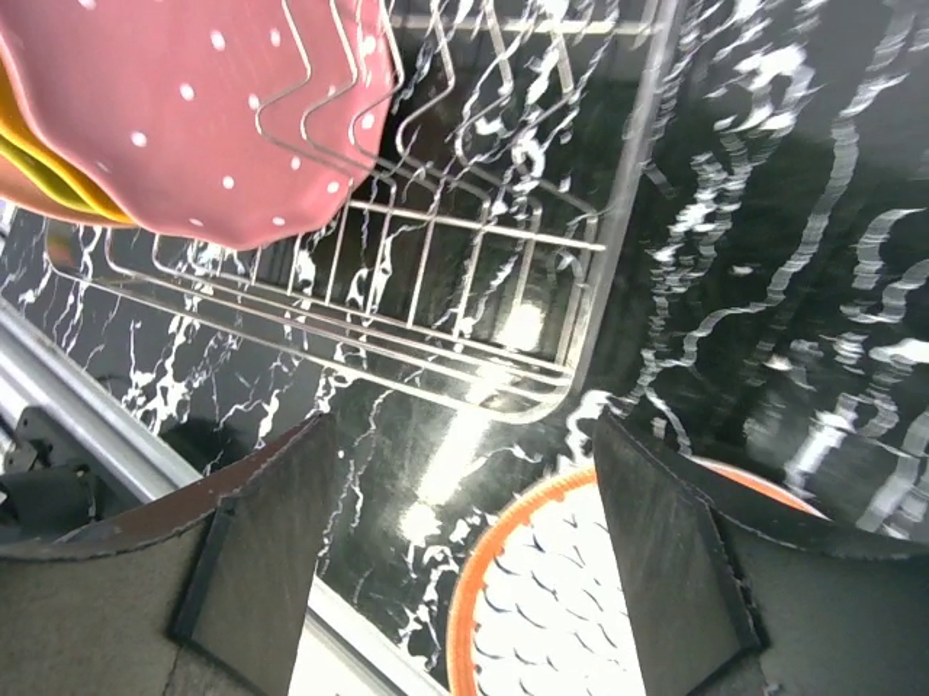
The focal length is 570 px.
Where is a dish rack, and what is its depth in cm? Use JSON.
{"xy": [366, 296], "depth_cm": 36.3}
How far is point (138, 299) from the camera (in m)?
0.442
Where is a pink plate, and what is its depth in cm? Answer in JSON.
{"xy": [147, 90], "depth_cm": 25.1}
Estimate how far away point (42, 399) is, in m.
0.488
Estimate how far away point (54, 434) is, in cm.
46.7
